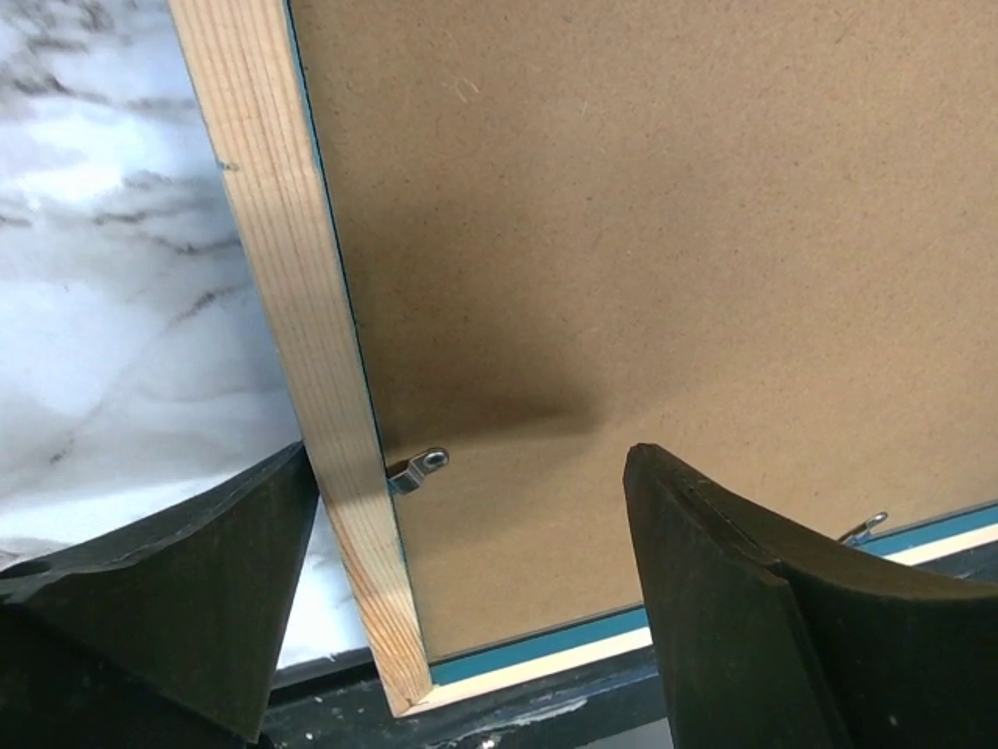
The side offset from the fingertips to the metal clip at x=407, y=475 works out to 2 centimeters to the left.
